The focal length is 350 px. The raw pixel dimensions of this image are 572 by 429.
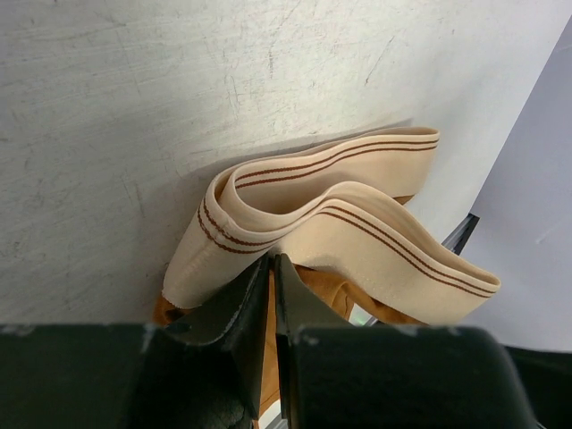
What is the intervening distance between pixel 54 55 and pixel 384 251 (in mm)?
138

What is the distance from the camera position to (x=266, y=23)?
94mm

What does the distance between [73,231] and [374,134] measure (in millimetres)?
131

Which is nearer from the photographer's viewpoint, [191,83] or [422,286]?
[191,83]

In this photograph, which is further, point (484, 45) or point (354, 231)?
point (484, 45)

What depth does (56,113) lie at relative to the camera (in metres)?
0.07

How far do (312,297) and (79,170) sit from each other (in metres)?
0.06

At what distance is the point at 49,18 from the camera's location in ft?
0.20

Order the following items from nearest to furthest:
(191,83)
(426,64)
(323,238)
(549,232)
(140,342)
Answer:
(140,342), (191,83), (323,238), (426,64), (549,232)

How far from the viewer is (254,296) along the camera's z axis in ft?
0.34

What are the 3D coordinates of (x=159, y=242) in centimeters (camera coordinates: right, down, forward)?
(-3.8, 0.7, 10.6)

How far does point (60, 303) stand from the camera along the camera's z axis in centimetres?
9.1

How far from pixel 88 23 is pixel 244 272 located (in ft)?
0.26

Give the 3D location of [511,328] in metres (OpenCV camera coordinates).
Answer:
(0.422, 0.204, 0.645)

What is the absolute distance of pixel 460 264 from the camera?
158 mm

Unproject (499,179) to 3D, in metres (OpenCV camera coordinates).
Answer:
(0.344, -0.063, 0.558)

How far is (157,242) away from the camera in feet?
0.35

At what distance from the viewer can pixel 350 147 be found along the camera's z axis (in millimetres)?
152

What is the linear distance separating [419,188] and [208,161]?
137mm

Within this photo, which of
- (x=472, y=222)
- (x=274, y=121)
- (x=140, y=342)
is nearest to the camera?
(x=140, y=342)

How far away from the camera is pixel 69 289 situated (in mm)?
91

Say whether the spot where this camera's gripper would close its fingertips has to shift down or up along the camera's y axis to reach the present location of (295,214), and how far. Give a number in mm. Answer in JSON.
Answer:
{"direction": "up", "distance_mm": 18}

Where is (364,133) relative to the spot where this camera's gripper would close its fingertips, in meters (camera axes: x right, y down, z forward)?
(0.043, -0.057, 0.017)

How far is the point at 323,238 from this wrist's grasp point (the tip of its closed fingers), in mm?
25

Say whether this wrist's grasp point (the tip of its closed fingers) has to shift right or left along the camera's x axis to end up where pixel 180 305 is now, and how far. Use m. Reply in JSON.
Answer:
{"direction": "left", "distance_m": 0.029}

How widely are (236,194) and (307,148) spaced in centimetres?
4.5

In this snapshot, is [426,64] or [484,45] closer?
[426,64]
